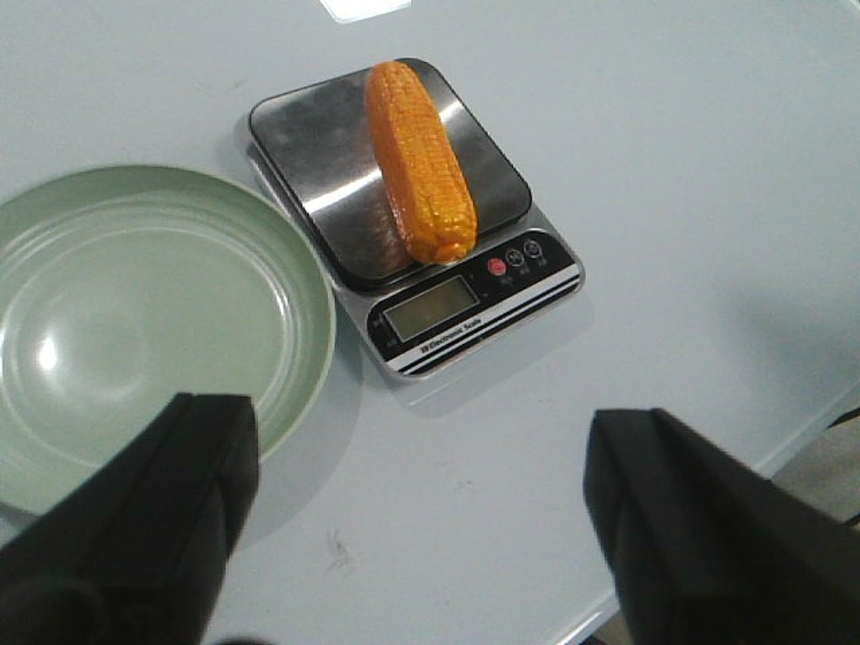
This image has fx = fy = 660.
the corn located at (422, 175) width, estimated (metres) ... 0.041
